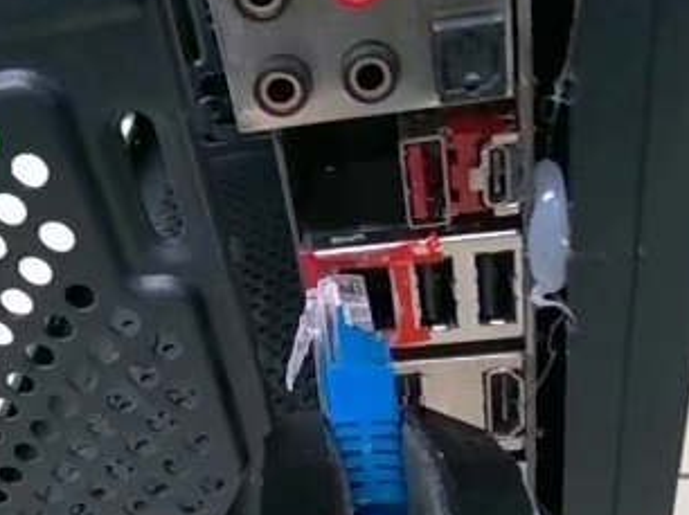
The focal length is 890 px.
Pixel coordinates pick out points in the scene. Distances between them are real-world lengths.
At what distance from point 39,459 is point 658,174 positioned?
108 mm

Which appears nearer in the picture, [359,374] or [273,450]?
[273,450]

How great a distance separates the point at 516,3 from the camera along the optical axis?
11.0cm

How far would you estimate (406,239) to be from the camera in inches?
5.09

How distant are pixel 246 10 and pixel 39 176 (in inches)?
1.45

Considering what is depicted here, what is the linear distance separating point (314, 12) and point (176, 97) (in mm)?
20

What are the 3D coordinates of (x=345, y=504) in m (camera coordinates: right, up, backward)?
(0.000, -0.021, -0.073)

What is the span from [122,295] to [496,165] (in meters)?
0.056

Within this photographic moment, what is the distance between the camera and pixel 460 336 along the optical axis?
13.8 cm

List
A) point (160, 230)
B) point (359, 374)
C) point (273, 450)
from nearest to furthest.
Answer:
point (273, 450) < point (359, 374) < point (160, 230)

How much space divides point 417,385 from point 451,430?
0.193 ft

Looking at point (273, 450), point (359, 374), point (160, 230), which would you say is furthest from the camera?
point (160, 230)

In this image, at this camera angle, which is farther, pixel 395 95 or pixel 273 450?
pixel 395 95

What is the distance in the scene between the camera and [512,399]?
0.145 metres

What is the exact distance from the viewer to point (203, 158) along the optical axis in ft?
0.392

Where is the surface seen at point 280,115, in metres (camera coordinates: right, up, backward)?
(-0.008, 0.017, -0.113)

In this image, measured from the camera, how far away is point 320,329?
0.120 meters

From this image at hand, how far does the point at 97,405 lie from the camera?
0.143m

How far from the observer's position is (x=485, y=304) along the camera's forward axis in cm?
13.5

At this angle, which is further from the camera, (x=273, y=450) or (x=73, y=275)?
(x=73, y=275)

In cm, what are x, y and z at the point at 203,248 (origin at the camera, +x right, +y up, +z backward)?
(-2.0, 0.1, -12.7)

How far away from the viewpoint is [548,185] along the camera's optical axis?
12.4 centimetres

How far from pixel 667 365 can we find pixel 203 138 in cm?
7.7
